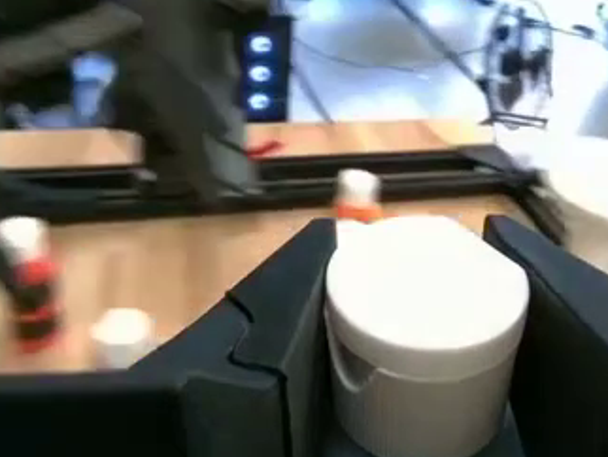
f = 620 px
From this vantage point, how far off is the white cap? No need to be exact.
around 8 cm
